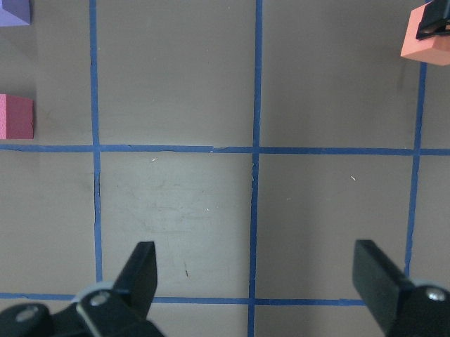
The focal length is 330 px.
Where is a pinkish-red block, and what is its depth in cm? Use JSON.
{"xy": [16, 109], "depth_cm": 45.5}
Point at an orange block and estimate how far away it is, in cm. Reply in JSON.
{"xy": [432, 50], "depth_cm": 37.9}
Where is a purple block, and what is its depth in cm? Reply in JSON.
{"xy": [10, 15], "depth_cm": 44.1}
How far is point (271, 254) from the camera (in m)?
0.509
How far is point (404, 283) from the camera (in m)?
0.108
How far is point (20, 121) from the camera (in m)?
0.465
